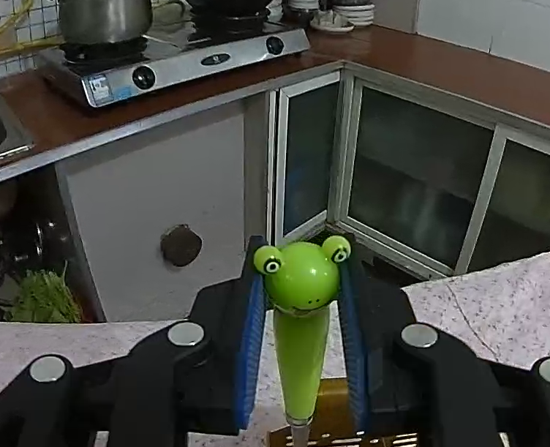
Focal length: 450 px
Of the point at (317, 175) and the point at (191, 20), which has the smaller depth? The point at (191, 20) is closest.
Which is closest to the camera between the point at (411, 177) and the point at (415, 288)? The point at (415, 288).
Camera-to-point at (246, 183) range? About 1.4 m from the camera.
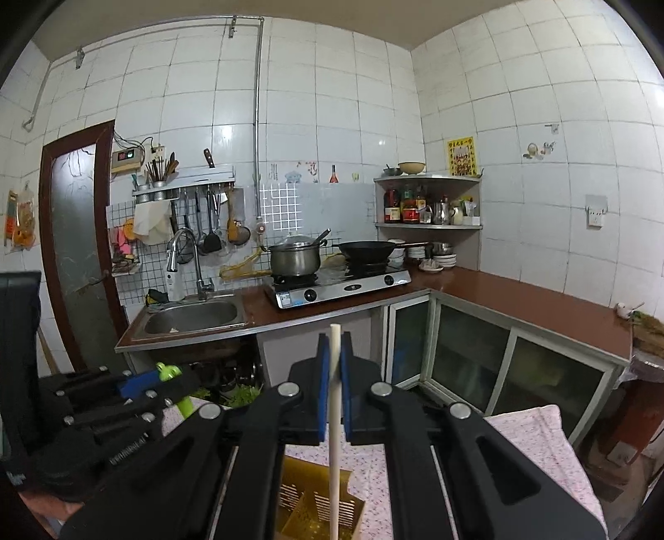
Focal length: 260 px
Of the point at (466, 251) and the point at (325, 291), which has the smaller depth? The point at (325, 291) is closest.
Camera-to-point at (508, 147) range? About 1.2 m from the camera.
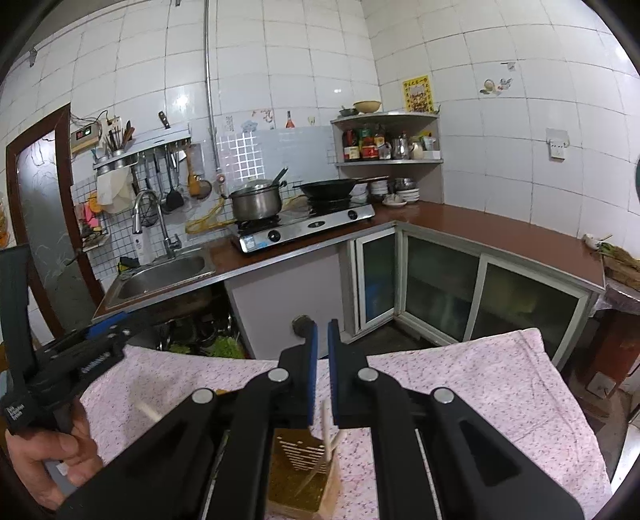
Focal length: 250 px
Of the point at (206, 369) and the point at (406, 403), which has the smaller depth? The point at (406, 403) is closest.
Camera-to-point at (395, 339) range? About 1.5 m from the camera.
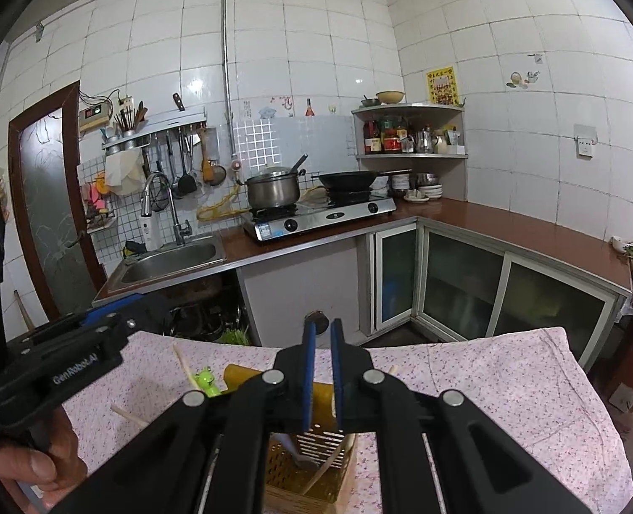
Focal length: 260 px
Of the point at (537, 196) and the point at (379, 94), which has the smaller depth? The point at (537, 196) is closest.
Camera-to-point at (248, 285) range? About 1.0 m from the camera.
